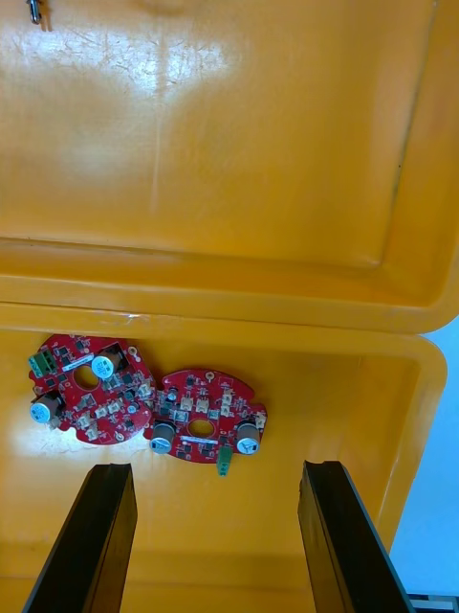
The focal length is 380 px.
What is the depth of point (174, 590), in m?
0.318
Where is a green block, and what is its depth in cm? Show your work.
Location: (224, 458)
Endpoints: (220, 475), (226, 446)
Size in pixels = sqrt((226 - 220)^2 + (475 - 446)^2) = 30 px
Real size: about 2.3 cm
Depth = focal length * real size / size in pixels = 380 * 2.3 / 30 = 29.1 cm
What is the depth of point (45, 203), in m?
0.237
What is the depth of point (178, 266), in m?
0.223
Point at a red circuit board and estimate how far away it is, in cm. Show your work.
Location: (120, 407)
Endpoints: (34, 386), (155, 395)
Size in pixels = sqrt((155 - 34)^2 + (395 - 386)^2) = 121 px
Real size: about 8.9 cm
Depth = focal length * real size / size in pixels = 380 * 8.9 / 121 = 28.0 cm
